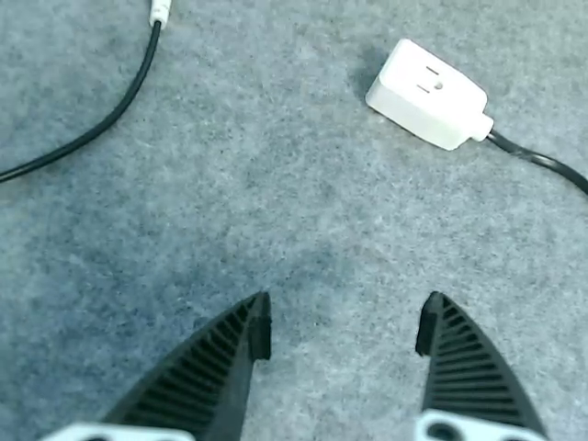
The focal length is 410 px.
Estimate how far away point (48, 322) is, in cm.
14.2
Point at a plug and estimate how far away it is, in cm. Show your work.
Position in the image: (419, 92)
Endpoints: (382, 68), (487, 133)
Apparent size = √((487 − 382)² + (133 − 68)²) = 123 px
Real size ≈ 5.6 cm
Distance from the camera = focal length × real size ÷ apparent size = 410 × 5.6 ÷ 123 = 18.7 cm
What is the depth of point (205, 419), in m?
0.082
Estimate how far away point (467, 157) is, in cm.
19.7
